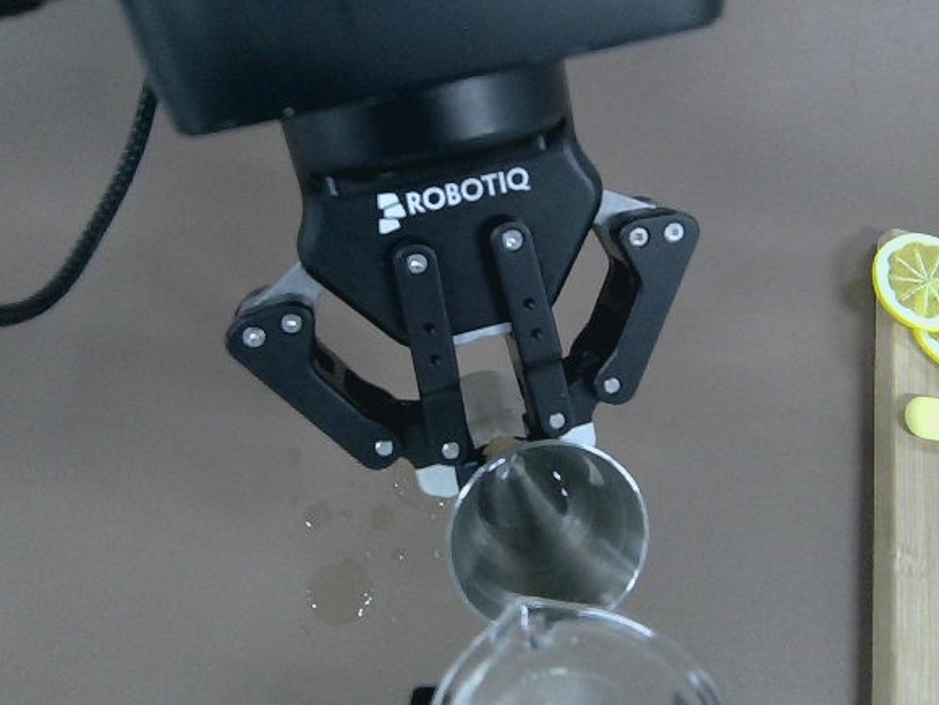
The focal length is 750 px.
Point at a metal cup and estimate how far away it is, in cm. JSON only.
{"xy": [551, 525], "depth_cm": 22.1}
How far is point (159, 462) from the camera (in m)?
0.369
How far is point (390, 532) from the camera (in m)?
0.370
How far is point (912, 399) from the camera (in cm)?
39.4
